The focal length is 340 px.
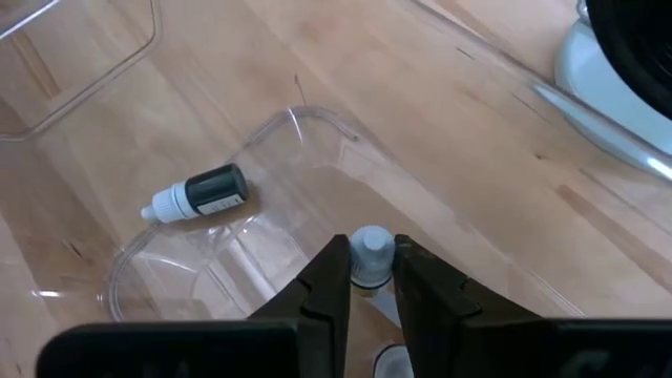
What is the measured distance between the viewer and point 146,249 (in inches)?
6.65

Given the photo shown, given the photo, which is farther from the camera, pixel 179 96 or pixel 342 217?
pixel 179 96

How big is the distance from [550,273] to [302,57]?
0.570ft

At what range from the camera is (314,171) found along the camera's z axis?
6.98 inches

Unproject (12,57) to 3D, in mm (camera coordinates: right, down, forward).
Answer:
(-218, -88, 224)

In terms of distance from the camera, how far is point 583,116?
174 millimetres

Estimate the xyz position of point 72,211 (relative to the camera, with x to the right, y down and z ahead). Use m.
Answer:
(-0.144, 0.011, 0.180)

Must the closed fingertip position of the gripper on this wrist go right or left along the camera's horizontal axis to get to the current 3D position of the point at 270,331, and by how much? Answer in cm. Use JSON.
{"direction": "left", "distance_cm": 1.8}

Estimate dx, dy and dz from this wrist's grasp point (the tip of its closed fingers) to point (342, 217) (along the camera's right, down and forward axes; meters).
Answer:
(-0.010, -0.005, 0.058)

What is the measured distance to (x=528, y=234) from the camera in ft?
0.52

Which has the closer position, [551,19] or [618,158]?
[618,158]

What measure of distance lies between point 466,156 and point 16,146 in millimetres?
256

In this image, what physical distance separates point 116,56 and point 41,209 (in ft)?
0.34

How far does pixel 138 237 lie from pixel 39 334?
0.06 meters

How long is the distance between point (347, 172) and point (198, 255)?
8.4 centimetres

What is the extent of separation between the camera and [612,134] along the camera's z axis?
0.550 ft

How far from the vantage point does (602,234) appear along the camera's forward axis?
155 mm

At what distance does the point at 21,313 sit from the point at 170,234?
78 mm

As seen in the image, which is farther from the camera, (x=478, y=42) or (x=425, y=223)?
(x=478, y=42)

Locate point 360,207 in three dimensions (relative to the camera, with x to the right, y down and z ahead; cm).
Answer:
(0.9, 0.8, 16.8)

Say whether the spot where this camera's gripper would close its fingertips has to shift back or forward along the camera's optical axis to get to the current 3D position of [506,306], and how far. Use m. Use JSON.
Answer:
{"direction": "back", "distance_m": 0.047}

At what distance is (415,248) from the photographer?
9.4 centimetres

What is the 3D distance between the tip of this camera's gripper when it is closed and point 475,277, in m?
0.07

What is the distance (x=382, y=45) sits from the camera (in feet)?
0.67

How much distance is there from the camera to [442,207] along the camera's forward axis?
0.17 meters
